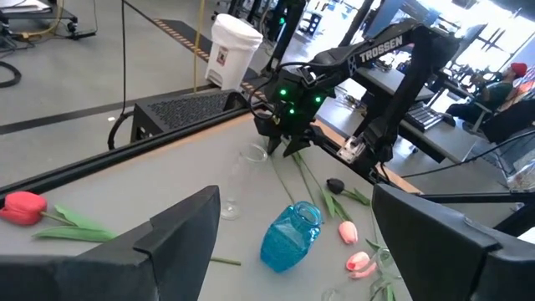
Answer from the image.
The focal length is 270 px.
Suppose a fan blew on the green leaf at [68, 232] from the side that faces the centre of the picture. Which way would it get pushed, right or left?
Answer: left
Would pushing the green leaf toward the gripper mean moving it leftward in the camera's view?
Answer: no
